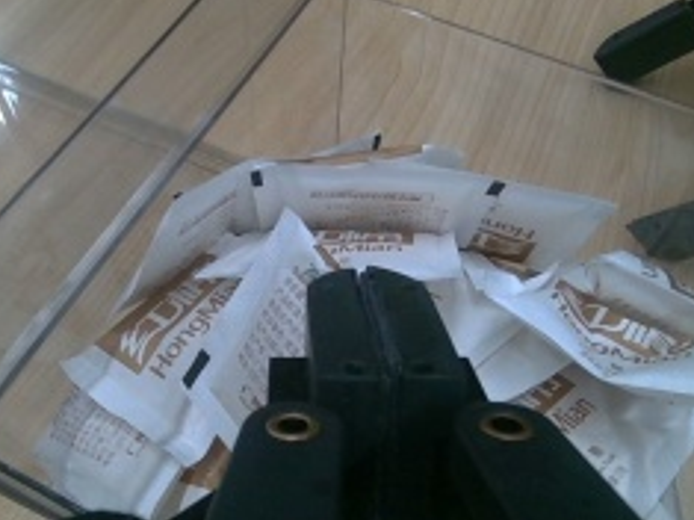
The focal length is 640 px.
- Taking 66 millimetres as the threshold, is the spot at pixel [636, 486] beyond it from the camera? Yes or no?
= yes
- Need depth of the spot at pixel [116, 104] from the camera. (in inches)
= 11.3
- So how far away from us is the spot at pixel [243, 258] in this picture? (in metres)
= 0.184
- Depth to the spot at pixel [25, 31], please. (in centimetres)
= 30.8
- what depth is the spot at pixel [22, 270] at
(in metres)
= 0.237
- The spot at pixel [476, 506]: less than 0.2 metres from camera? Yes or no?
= yes
